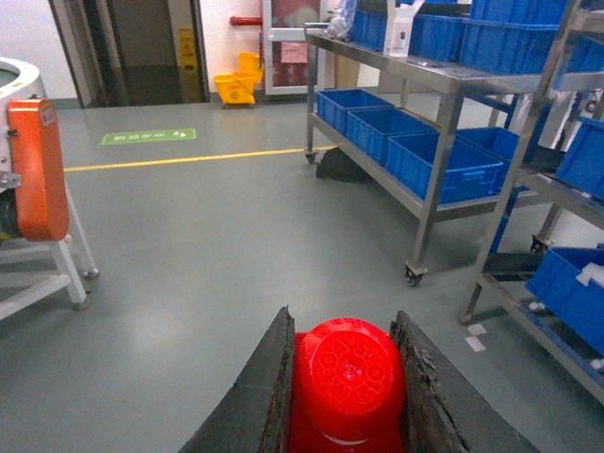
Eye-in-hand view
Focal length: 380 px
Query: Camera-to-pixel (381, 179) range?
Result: approx. 183 centimetres
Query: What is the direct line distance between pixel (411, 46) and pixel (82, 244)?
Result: approx. 176 centimetres
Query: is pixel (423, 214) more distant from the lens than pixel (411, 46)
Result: nope
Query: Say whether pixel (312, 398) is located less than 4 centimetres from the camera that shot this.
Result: nope
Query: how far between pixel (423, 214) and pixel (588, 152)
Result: approx. 62 centimetres
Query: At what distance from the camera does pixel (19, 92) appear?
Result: approx. 122 centimetres
